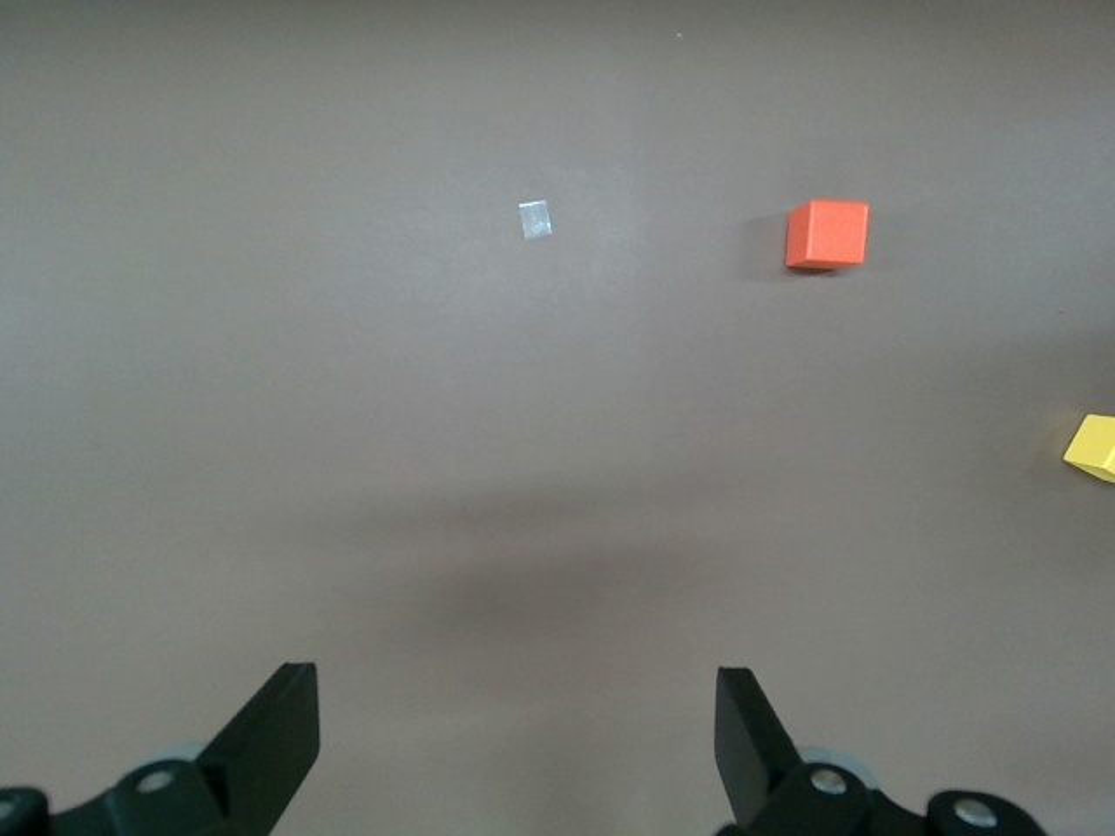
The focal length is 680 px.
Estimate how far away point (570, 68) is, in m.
0.564
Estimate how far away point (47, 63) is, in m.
0.541
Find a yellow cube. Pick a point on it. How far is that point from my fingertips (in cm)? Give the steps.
Where the fingertips would meet: at (520, 680), depth ≈ 16.4 cm
Yellow cube: at (1089, 451), depth ≈ 61.9 cm
Ahead = object depth − fingertip depth = 61.9 − 16.4 = 45.5 cm
Right of the fingertips ≈ 49.8 cm
Down from the fingertips ≈ -3.8 cm
Straight-line distance = √(ahead² + right² + down²) = √(45.5² + 49.8² + (-3.8)²) = 67.6 cm
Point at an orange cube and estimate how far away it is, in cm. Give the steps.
Location: (826, 235)
Opposite edges: (787, 231), (865, 237)
Size in pixels = √((865 − 787)² + (237 − 231)²) = 78 px
Physical size ≈ 6.3 cm
Distance = focal length × physical size / size in pixels = 680 × 6.3 / 78 = 54.9 cm
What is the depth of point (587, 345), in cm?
59.7
